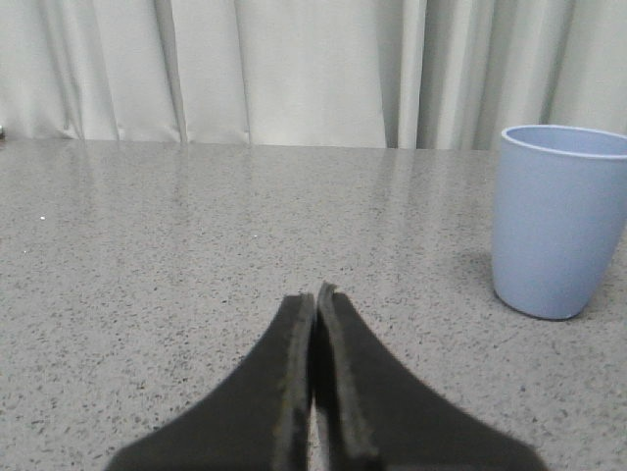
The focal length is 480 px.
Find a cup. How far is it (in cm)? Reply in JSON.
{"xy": [560, 195], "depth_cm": 25.5}
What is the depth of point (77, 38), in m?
0.621
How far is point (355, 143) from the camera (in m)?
0.684
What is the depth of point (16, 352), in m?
0.251
